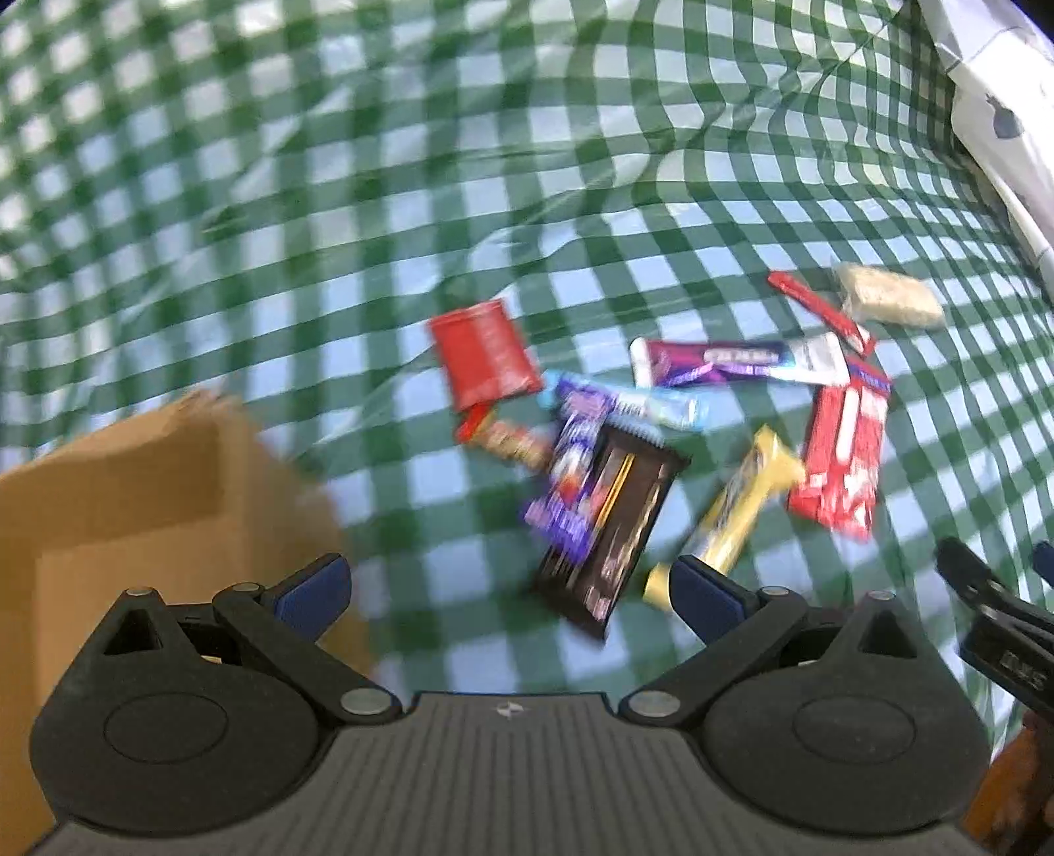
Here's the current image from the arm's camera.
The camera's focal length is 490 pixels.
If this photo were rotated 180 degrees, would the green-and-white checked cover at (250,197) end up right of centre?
yes

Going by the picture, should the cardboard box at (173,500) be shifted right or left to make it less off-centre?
right

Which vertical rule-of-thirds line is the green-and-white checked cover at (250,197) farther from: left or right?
right

